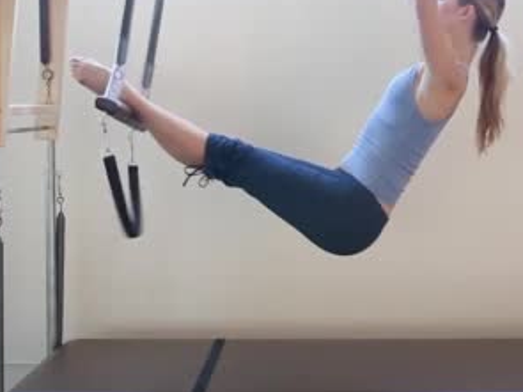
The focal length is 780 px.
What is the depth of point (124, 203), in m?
2.057
